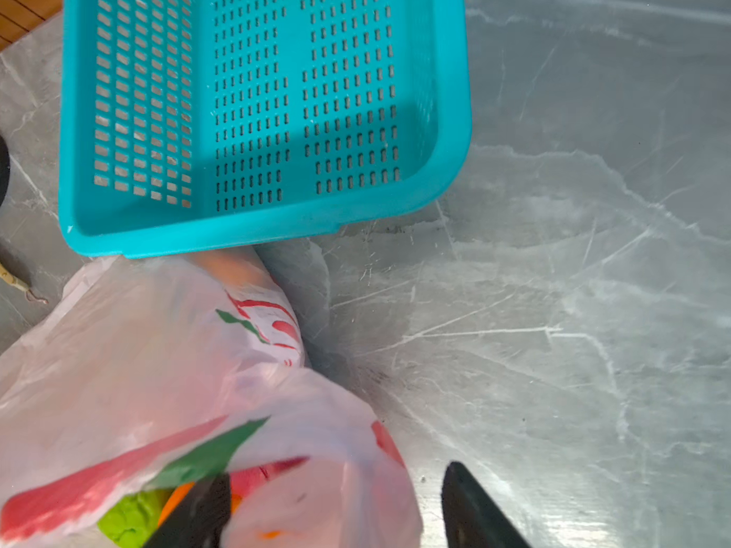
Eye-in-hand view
In this wrist-cam shot, is the teal basket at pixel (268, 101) on the left or the right side of the fingers? -> From what I can see, left.
What's the range from the camera to the teal basket? Answer in meters. -> The camera is 0.308 metres from the teal basket.
In the wrist cam view, is the teal basket up or down from where the gripper points, and by how much? Answer in meters. -> 0.079 metres up in the wrist view.
